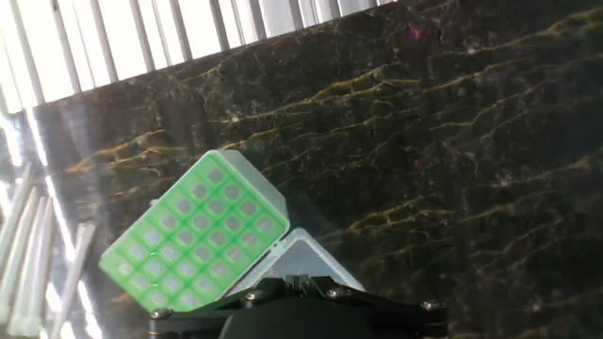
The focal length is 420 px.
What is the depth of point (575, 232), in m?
0.47
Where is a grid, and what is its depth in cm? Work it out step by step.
Position in the image: (189, 248)
Endpoints: (137, 300), (252, 185)
Span in pixels = sqrt((252 - 137)**2 + (300 - 185)**2) = 163 px
True span ~ 12.7 cm
Depth = focal length * true span / span in pixels = 420 * 12.7 / 163 = 32.7 cm
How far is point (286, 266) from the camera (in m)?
0.34
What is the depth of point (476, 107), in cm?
45.1
